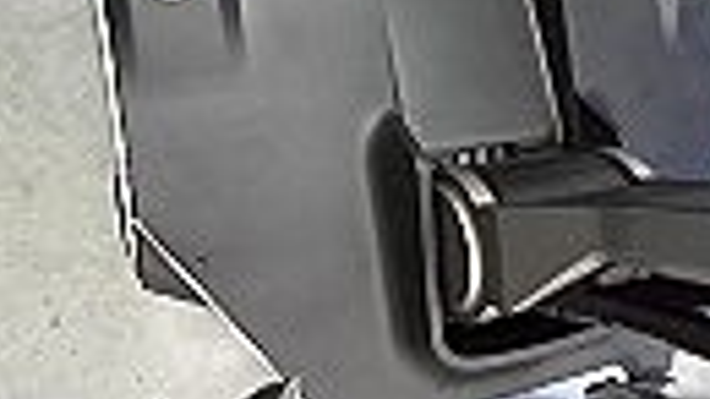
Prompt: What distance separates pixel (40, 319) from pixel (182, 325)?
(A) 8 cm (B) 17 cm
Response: (B)

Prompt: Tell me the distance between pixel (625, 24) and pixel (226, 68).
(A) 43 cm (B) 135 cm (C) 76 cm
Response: (A)

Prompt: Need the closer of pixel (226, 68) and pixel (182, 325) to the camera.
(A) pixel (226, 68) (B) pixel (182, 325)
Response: (A)

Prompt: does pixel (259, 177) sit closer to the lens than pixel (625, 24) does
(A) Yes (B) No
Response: (A)

